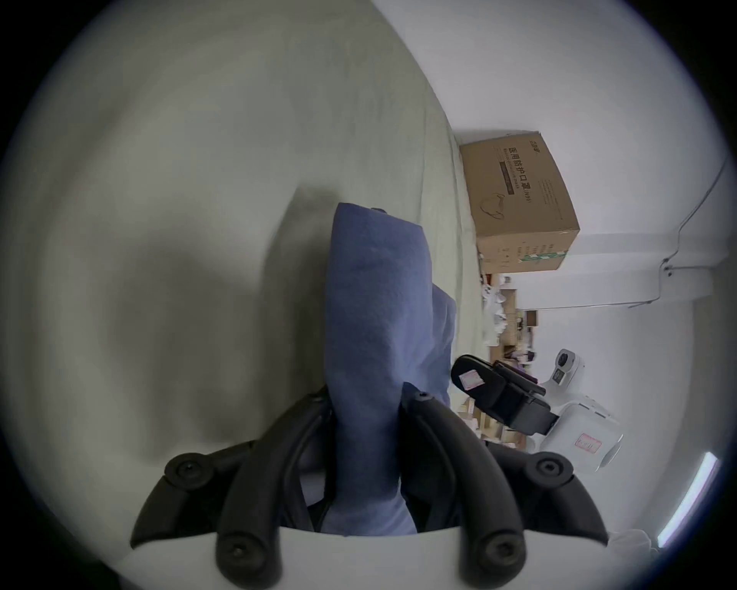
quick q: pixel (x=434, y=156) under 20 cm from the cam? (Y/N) N.
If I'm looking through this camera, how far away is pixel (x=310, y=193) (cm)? 10.8 cm.
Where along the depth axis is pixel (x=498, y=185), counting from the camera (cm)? 82.9 cm.
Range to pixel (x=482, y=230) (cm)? 84.9 cm.
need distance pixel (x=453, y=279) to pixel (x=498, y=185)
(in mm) 814 mm.
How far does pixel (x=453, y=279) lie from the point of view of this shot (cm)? 37.3 cm.
